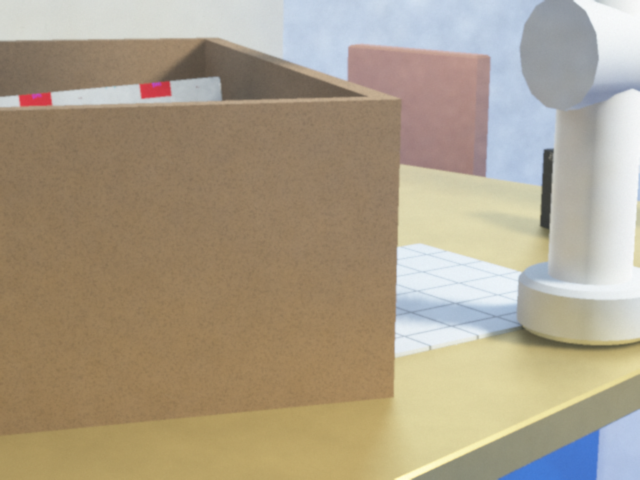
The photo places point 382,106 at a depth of 30.5 in.
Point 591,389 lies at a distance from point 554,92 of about 7.5 in.
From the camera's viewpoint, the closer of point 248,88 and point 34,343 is point 34,343.
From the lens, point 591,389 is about 32.8 in away.
